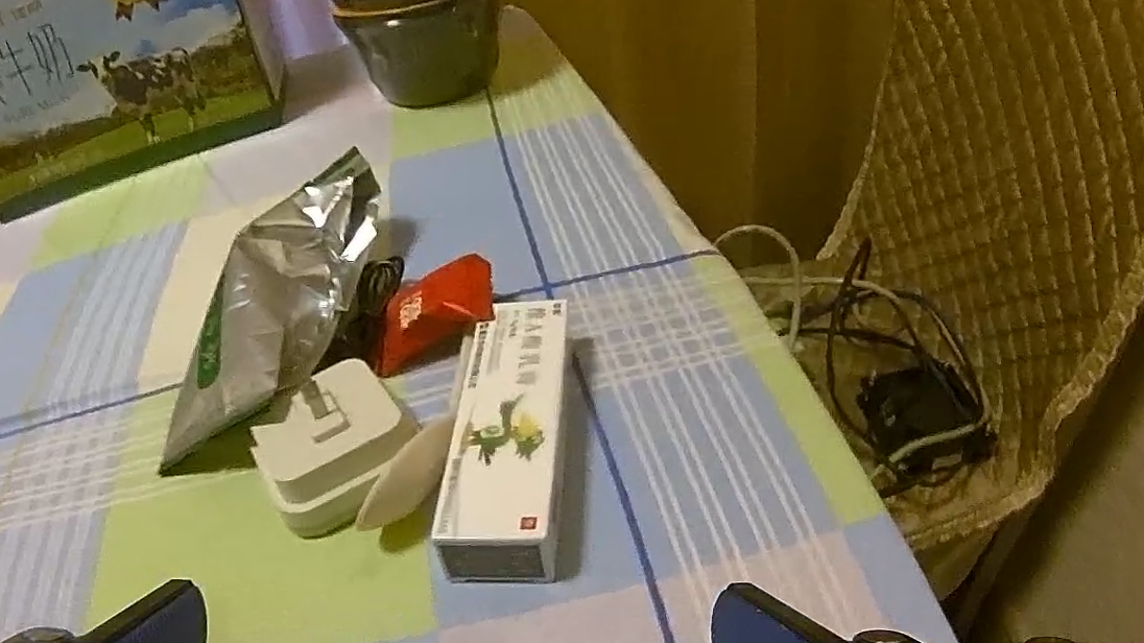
If you stood in front of the camera looking at it, would the silver foil pouch be on your right?
yes

Suppose I mirror this picture across its horizontal axis. Would the silver foil pouch then appear on the left or right?
left

